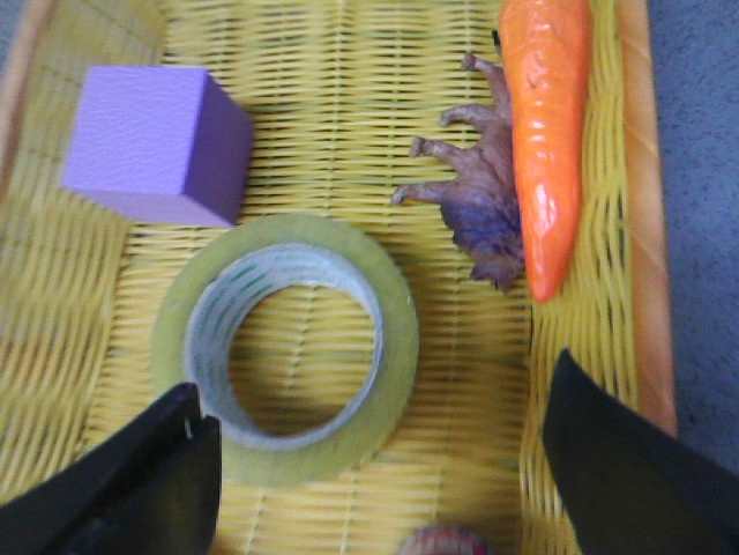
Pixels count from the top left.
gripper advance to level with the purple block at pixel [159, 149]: 15.9 cm
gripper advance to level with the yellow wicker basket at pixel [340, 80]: 24.1 cm
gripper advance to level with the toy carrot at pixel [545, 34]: 17.0 cm
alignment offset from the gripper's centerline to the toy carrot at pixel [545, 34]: 7.4 cm to the right, 7.7 cm up
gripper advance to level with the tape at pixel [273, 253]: 14.2 cm
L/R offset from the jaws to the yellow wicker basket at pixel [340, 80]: 2.0 cm to the left
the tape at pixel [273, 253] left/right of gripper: left
